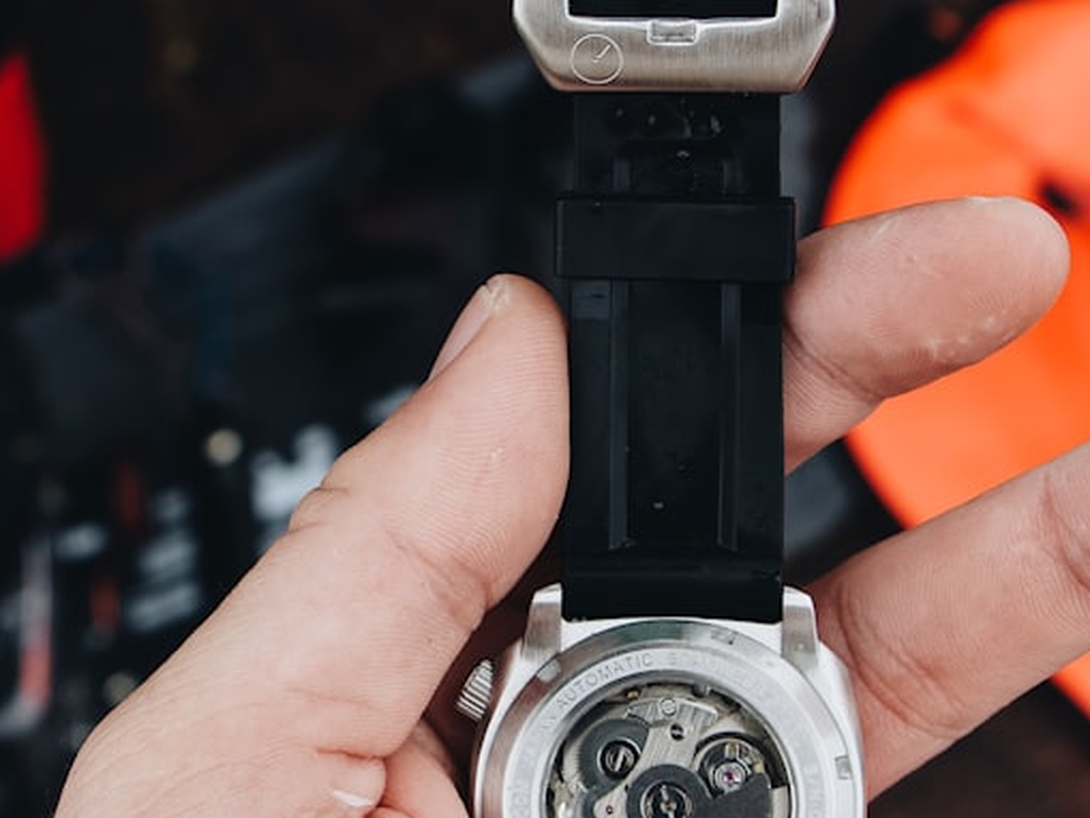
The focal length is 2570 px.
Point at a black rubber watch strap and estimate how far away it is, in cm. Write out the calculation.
Pixel: (675, 358)
Opposite edges: (671, 611), (675, 95)
Size in the image = √((675 - 671)² + (611 - 95)²) = 516 px
Actual size ≈ 5.5 cm
Distance from the camera = focal length × actual size / size in the image = 2570 × 5.5 / 516 = 27.4 cm
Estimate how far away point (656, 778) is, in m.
0.267
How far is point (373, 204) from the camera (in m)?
0.386
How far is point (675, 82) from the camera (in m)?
0.267
